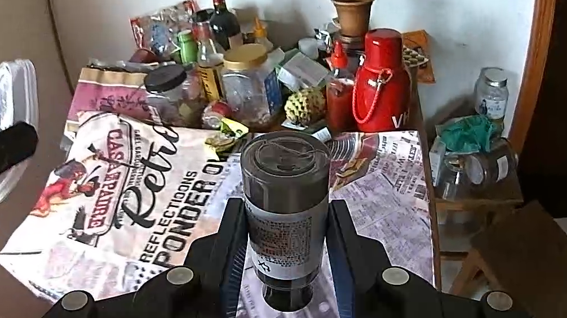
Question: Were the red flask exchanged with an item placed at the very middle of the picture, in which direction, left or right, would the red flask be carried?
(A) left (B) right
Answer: A

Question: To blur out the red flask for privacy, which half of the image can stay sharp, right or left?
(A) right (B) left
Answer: B

